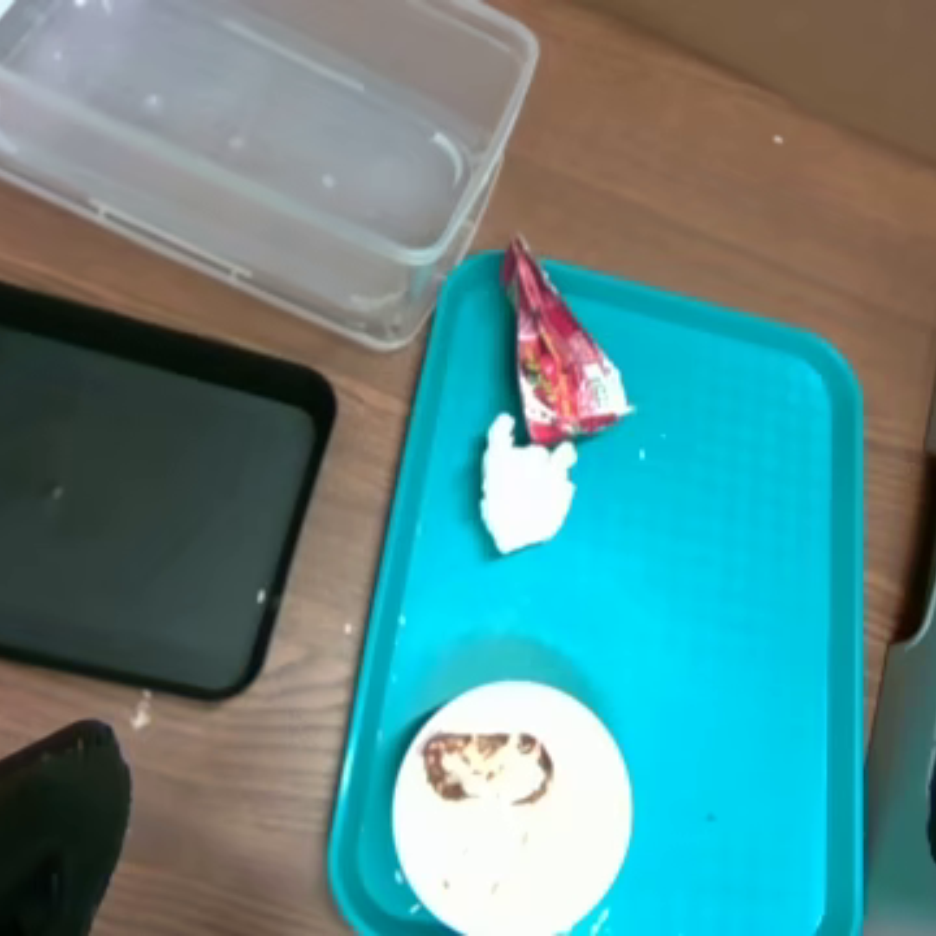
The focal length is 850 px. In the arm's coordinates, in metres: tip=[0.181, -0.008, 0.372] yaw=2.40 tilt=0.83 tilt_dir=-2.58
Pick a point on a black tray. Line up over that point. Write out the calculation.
Black tray: pixel (6, 469)
Where the gripper would land: (323, 764)
Error right in the picture ≈ -0.177 m
Error up in the picture ≈ 0.146 m
Picture right, in the arm's axes = (cos(yaw), sin(yaw)) = (cos(2.40), sin(2.40)) = (-0.737, 0.675)
Picture up, in the arm's axes = (-sin(yaw), cos(yaw)) = (-0.675, -0.737)
Move = error right × picture right + error up × picture up = -0.177 × (-0.737, 0.675) + 0.146 × (-0.675, -0.737) = (0.032, -0.227) m
New position = tip + move = (0.181, -0.008) + (0.032, -0.227) = (0.213, -0.235) m
Length of the move = √(0.032² + (-0.227)²) = 0.229 m
Already lined up (within 0.02 m)? 0.229 ≥ 0.02, so no
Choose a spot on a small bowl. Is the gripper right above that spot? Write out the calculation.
Small bowl: pixel (510, 861)
Where the gripper would land: (323, 764)
Error right in the picture ≈ 0.097 m
Error up in the picture ≈ -0.047 m
Picture right, in the arm's axes = (cos(yaw), sin(yaw)) = (cos(2.40), sin(2.40)) = (-0.737, 0.675)
Picture up, in the arm's axes = (-sin(yaw), cos(yaw)) = (-0.675, -0.737)
Move = error right × picture right + error up × picture up = 0.097 × (-0.737, 0.675) + (-0.047) × (-0.675, -0.737) = (-0.040, 0.100) m
New position = tip + move = (0.181, -0.008) + (-0.040, 0.100) = (0.141, 0.092) m
Length of the move = √((-0.040)² + 0.100²) = 0.108 m
Lined up (within 0.02 m)? 0.108 ≥ 0.02, so no
